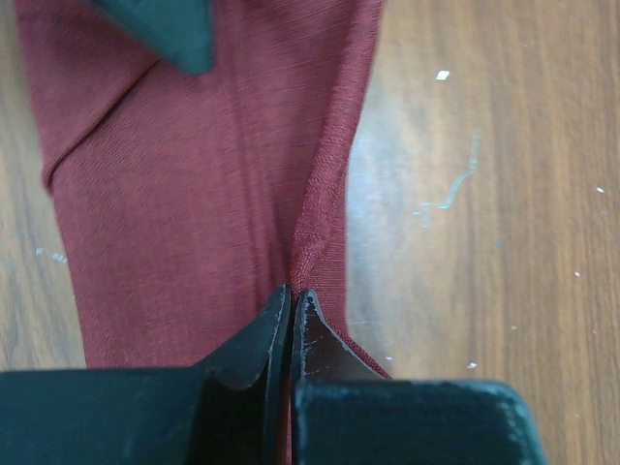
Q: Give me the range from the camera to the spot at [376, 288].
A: 18.8 cm
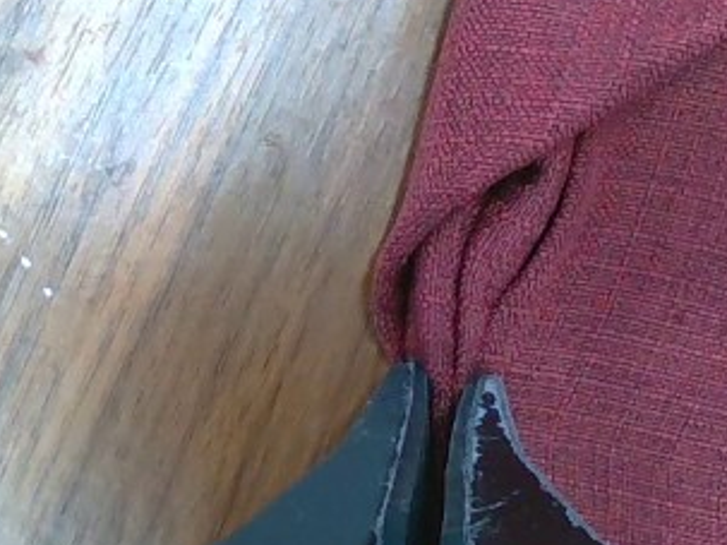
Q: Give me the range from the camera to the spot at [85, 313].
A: 14.7 cm
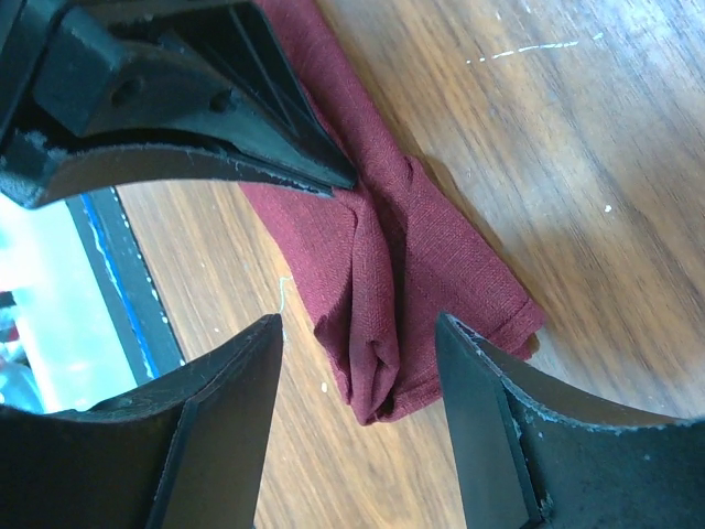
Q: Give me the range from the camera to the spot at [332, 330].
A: 17.3 cm
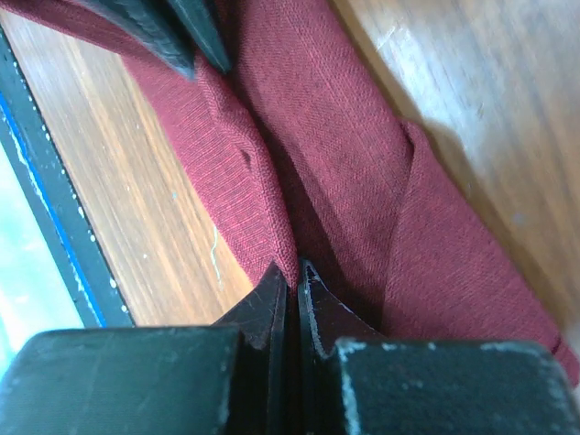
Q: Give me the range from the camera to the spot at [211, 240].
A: 20.0 cm
